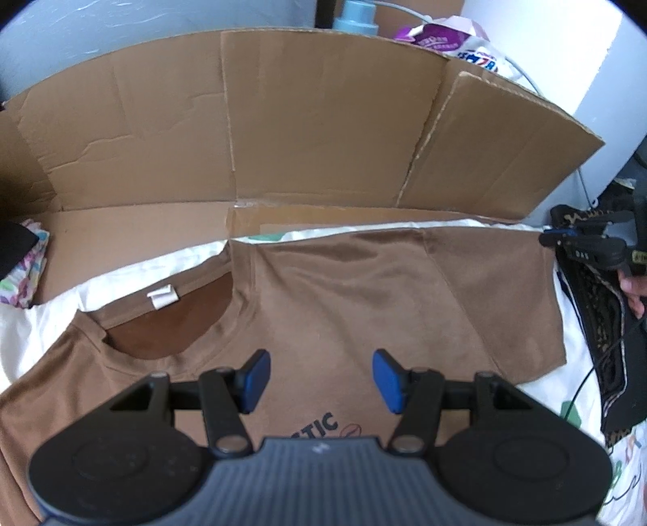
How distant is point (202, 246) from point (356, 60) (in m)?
0.23

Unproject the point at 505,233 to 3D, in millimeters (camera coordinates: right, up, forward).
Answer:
(238, 61, 334)

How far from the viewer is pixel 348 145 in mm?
292

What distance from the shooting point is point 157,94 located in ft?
0.73

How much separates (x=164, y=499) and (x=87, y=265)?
0.36 m

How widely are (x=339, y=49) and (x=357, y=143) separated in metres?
0.10

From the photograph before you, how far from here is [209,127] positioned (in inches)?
10.41

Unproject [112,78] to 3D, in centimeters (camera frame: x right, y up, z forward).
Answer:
(-21.1, 20.3, 19.3)

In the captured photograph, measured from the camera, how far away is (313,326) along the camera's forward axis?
0.842 feet

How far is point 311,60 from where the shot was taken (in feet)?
0.69

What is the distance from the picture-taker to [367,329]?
262 millimetres

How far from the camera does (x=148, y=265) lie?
268 millimetres

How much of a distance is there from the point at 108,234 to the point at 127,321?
0.16 meters

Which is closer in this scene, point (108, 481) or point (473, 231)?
point (108, 481)

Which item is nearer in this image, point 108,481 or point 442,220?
point 108,481

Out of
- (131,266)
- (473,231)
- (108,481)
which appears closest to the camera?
(108,481)

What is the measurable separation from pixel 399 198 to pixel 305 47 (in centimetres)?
21.0

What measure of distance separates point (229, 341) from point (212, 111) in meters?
0.22

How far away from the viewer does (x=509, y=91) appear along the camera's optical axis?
19.3cm

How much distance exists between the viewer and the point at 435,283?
0.29 metres

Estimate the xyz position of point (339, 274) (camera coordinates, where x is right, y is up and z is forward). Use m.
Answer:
(0.016, 0.006, 0.286)

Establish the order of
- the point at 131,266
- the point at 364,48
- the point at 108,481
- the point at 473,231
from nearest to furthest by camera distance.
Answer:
the point at 108,481 → the point at 364,48 → the point at 131,266 → the point at 473,231

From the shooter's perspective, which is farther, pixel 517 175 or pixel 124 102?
pixel 517 175
